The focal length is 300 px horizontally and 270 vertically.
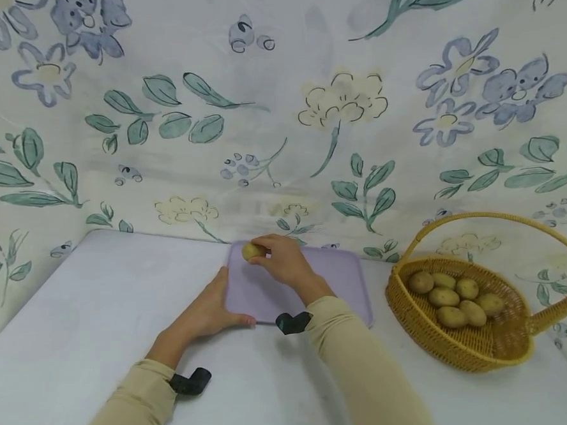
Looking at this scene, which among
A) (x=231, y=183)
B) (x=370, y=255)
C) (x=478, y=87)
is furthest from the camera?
(x=370, y=255)

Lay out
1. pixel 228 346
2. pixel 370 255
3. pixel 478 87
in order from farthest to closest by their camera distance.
pixel 370 255
pixel 228 346
pixel 478 87

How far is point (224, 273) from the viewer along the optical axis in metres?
0.590

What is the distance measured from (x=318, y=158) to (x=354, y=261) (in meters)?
0.338

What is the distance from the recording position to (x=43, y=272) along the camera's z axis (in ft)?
1.916

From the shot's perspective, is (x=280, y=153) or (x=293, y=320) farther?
(x=280, y=153)

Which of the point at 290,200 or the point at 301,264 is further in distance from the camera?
the point at 290,200

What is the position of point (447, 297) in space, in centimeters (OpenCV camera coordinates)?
(33.0, 18.9, 59.8)

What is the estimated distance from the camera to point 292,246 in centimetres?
53.1

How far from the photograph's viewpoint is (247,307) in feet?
1.871

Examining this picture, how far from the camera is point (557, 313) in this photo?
47.6cm

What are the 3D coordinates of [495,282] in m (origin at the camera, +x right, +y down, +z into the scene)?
(0.444, 0.162, 0.622)

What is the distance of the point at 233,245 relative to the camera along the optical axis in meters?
0.692

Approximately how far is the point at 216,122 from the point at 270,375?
45.1cm

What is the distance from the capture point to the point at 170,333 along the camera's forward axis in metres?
0.450

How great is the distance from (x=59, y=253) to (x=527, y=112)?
86.3cm

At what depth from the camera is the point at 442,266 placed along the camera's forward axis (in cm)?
65.4

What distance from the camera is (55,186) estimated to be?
1.755 feet

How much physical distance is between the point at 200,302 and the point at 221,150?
0.938ft

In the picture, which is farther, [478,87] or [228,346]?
[228,346]

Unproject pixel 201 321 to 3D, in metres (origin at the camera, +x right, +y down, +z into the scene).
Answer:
(-0.127, 0.187, 0.473)

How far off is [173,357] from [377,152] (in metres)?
0.471

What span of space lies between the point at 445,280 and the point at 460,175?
9.98 inches
